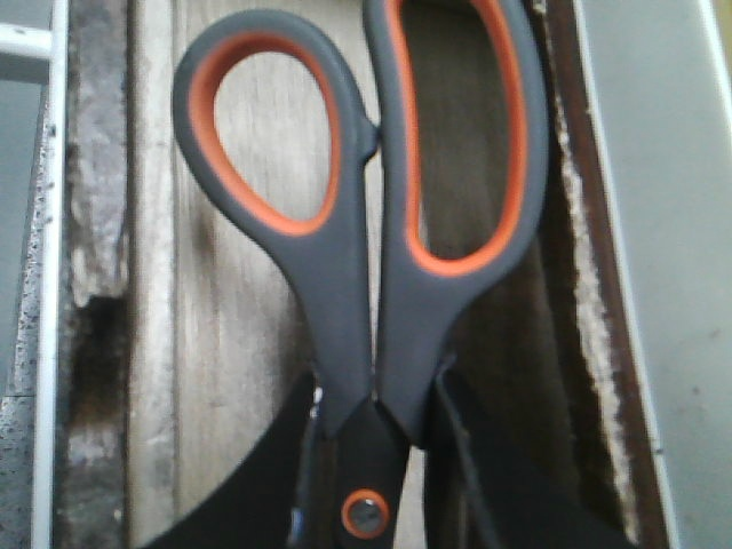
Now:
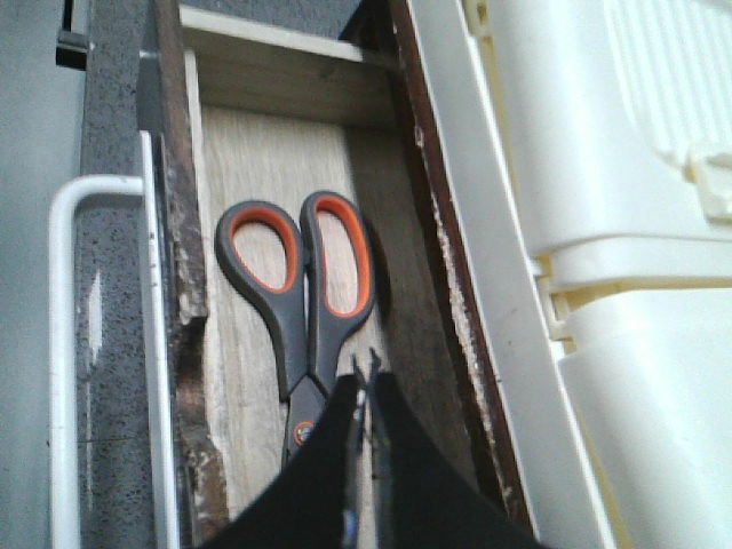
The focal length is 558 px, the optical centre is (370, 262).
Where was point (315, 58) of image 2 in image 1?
out of view
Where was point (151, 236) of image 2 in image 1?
[52, 131]
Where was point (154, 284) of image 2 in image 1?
[49, 219]
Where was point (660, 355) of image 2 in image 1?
out of view
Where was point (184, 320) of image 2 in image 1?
[80, 298]
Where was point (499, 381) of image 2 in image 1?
[658, 452]
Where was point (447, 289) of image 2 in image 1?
[573, 271]
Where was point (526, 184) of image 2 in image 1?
out of view
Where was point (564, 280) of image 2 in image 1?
out of view
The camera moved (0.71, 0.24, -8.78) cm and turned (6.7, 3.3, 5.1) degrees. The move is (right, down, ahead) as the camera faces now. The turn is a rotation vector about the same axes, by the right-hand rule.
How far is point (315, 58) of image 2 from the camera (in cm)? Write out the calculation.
In image 1: out of view, so can't triangulate
Estimated depth ≈ 25.8 cm
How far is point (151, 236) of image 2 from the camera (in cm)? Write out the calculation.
In image 1: (52, 131)
Lens distortion: small
Without the rotation = (52, 131) rotated by (-6.7, -3.3, -5.1) degrees = (6, 225)
Shift in x = 6 - 151 = -145 px
Pixels from centre = 6 - 370 = -364 px
Depth = (focal length * move right - pixels from centre * move ahead) / shift = (558 * 0.71 - (-364) * (-8.78)) / (-145) = (396.18 - 3195.92) / (-145) = -2799.74 / (-145) = 19.3 cm
